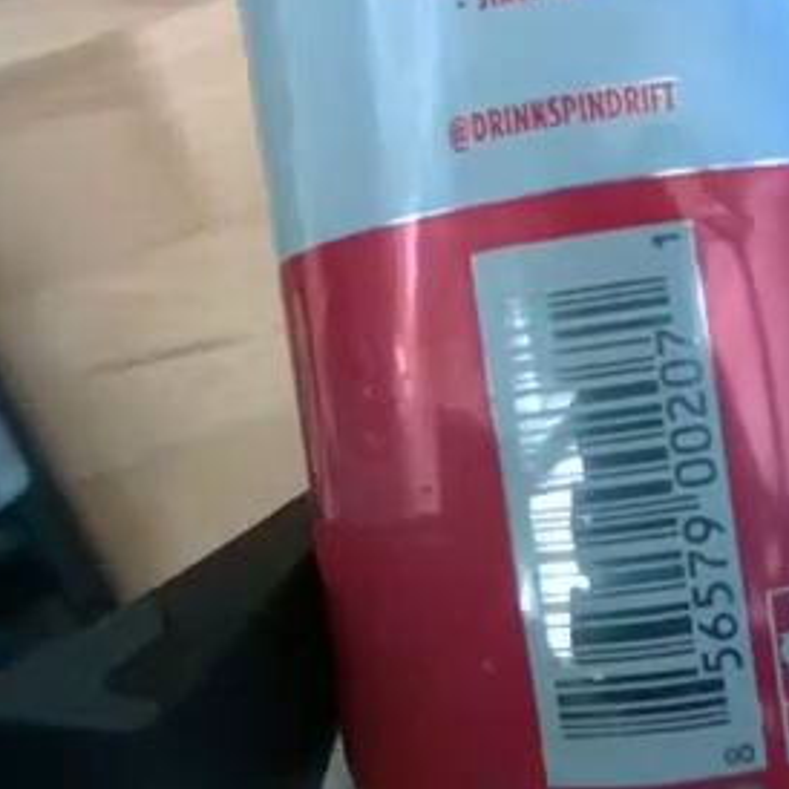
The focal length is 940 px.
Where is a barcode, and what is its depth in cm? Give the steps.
Position in the image: (597, 341)
Endpoints: (580, 239), (661, 781)
Span in the image = √((661 - 580)² + (781 - 239)²) = 548 px
True span ≈ 4.1 cm
Distance = focal length × true span / span in the image = 940 × 4.1 / 548 = 7.0 cm
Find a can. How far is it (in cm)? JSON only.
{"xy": [585, 61], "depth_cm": 7.0}
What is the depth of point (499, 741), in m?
0.072
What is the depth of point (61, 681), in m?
0.061
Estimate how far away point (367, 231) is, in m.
0.075
